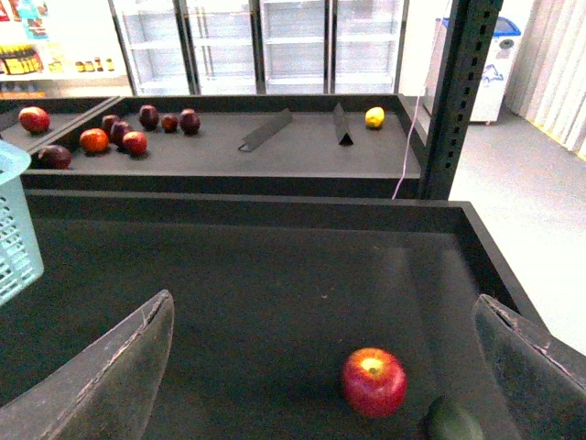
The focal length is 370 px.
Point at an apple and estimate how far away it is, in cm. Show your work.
Pixel: (374, 381)
Opposite edges: (342, 382), (406, 382)
Size in the image = 406 - 342 = 64 px
Real size ~ 7.9 cm
Distance from the camera = focal length * real size / size in the image = 370 * 7.9 / 64 = 45.7 cm
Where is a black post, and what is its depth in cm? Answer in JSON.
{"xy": [462, 92], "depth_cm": 65.4}
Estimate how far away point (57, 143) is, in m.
1.203
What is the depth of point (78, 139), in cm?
128.9
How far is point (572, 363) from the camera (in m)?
0.072
